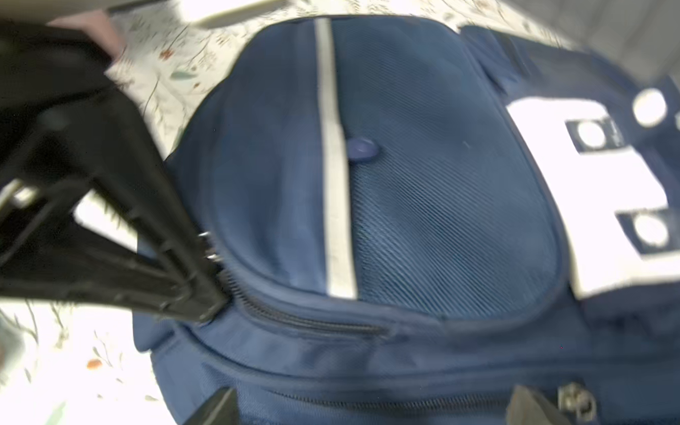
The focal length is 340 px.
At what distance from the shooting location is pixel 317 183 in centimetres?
15.9

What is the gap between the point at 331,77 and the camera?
0.704 feet

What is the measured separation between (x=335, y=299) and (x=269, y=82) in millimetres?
136

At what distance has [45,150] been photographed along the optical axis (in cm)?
10.1

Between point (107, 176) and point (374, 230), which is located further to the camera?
point (374, 230)

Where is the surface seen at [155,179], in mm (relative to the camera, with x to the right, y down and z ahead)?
(-63, -11, 128)

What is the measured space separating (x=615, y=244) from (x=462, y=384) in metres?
0.095

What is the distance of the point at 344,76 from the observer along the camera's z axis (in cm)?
21.8

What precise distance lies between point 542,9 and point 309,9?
1.172 feet

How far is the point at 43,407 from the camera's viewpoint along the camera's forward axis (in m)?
0.255

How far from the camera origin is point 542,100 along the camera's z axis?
0.651 feet

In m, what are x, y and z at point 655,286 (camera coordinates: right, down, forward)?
(0.140, 0.031, 0.138)

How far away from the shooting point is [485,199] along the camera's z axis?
0.161 m

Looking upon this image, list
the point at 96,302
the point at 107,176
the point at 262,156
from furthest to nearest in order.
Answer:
the point at 262,156 → the point at 96,302 → the point at 107,176

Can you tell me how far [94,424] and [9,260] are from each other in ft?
0.605

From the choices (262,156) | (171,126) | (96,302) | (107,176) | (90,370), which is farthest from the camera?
(171,126)

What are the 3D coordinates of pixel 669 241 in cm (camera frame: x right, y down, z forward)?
(15.6, 1.3, 14.7)

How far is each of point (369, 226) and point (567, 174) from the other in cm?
11.1

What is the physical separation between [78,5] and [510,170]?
0.585 ft

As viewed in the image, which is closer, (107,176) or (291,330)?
(107,176)

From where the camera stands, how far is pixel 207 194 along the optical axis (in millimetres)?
149

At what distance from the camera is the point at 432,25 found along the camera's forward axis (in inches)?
10.11
